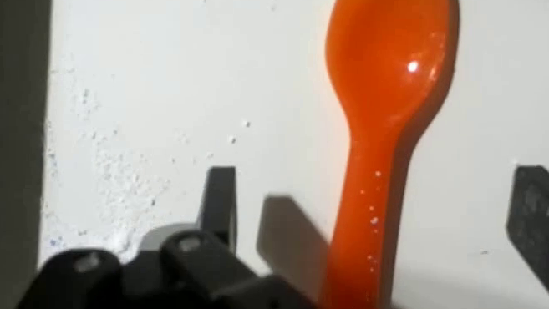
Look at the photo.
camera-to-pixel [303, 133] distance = 0.184 m.
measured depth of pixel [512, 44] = 0.182 m.
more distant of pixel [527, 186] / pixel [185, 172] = Pixel [185, 172].
